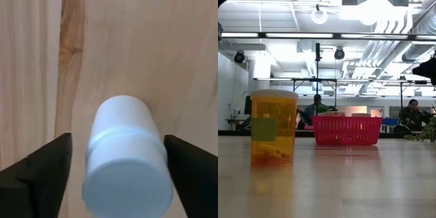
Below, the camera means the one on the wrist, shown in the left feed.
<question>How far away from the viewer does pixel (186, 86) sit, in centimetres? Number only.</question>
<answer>13</answer>
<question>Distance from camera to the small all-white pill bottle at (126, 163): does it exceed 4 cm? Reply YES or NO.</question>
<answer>YES.</answer>
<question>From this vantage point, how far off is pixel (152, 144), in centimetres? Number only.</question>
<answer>8</answer>
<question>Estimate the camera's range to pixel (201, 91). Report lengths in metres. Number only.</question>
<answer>0.13</answer>
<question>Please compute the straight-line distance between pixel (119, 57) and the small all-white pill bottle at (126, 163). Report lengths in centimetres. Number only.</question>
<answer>8</answer>
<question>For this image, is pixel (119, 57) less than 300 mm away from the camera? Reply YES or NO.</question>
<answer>YES.</answer>
